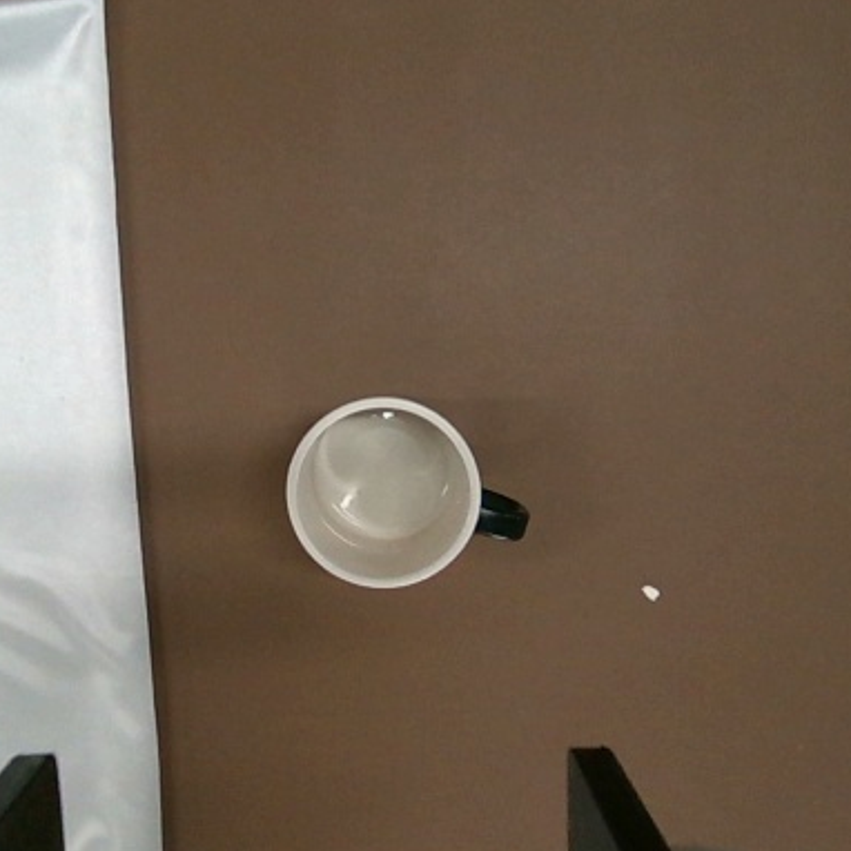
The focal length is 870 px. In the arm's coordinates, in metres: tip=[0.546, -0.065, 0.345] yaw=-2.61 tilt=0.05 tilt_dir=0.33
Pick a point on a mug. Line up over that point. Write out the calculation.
Mug: pixel (390, 500)
Spot straight below the gripper: (376, 488)
Gap right in the image ≈ 0.008 m
Gap up in the image ≈ -0.007 m
Image right, in the arm's axes = (cos(yaw), sin(yaw)) = (cos(-2.61), sin(-2.61)) = (-0.862, -0.507)
Image up, in the arm's axes = (-sin(yaw), cos(yaw)) = (0.507, -0.862)
Move = gap right × image right + gap up × image up = 0.008 × (-0.862, -0.507) + (-0.007) × (0.507, -0.862) = (-0.010, 0.002) m
New position = tip + move = (0.546, -0.065) + (-0.010, 0.002) = (0.536, -0.063) m
Length of the move = √((-0.010)² + 0.002²) = 0.010 m
Already lined up (within 0.02 m)? 0.010 < 0.02, so yes
